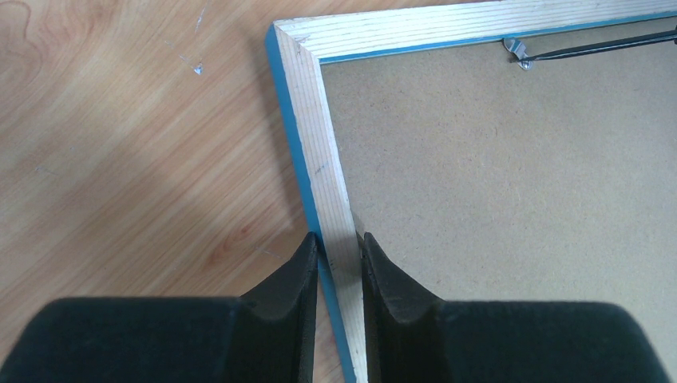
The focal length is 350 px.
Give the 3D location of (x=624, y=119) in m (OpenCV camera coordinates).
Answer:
(0.170, -0.046, 0.206)

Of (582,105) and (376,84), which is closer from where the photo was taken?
(376,84)

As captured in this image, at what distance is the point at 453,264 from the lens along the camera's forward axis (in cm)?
17.1

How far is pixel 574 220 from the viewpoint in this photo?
0.648 feet

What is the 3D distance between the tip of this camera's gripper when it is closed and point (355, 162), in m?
0.033

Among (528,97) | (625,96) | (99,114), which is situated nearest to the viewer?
(99,114)

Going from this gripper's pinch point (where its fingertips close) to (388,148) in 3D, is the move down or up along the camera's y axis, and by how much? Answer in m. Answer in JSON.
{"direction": "up", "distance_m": 0.040}

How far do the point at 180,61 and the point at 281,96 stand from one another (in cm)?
3.9

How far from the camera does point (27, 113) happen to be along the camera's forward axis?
0.114 metres

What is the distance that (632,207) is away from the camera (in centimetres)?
21.4

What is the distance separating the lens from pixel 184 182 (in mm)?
133

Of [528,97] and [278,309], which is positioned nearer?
[278,309]

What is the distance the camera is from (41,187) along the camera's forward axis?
0.117 metres

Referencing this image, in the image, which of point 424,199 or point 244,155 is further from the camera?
point 424,199

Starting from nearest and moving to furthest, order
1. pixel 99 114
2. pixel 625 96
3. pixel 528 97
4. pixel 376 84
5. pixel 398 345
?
1. pixel 398 345
2. pixel 99 114
3. pixel 376 84
4. pixel 528 97
5. pixel 625 96

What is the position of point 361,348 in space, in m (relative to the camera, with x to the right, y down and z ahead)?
(0.007, 0.067, 0.150)

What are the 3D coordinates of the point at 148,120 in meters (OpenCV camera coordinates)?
(-0.073, -0.028, 0.127)

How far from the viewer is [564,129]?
0.190 metres

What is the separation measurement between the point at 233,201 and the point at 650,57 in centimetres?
25.8

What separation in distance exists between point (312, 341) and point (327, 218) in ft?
0.153

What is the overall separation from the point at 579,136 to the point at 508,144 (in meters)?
0.052

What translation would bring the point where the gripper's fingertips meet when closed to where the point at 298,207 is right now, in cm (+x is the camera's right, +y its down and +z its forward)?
(-1.9, -1.3, 0.1)

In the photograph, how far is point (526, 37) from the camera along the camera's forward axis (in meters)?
0.175

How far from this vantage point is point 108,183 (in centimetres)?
12.4

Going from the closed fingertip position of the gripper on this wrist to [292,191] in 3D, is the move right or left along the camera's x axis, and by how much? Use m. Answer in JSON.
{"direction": "left", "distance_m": 0.022}

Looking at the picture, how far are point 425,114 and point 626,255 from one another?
17.0 centimetres

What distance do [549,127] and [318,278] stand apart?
14.7 centimetres
